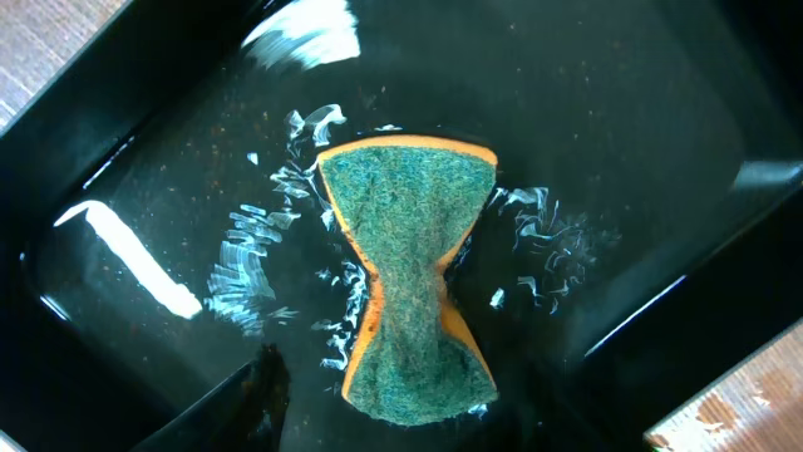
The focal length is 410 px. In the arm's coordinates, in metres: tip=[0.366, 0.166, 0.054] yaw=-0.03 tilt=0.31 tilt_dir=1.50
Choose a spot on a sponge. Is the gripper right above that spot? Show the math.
Sponge: at (408, 182)
Going straight down, the gripper lands at: (397, 323)
Offset right in the picture ~ 0.003 m
Offset up in the picture ~ 0.043 m
Picture right, in the arm's axes = (cos(yaw), sin(yaw)) = (cos(-0.03), sin(-0.03)) = (1.000, -0.030)
Picture up, in the arm's axes = (-sin(yaw), cos(yaw)) = (0.030, 1.000)
Move = offset right * picture right + offset up * picture up = 0.003 * (1.000, -0.030) + 0.043 * (0.030, 1.000) = (0.004, 0.043) m
Goal = tip + move = (0.366, 0.166) + (0.004, 0.043) = (0.370, 0.209) m
Length of the move = sqrt(0.004**2 + 0.043**2) = 0.043 m
Lined up (within 0.02 m)? 0.043 >= 0.02, so no
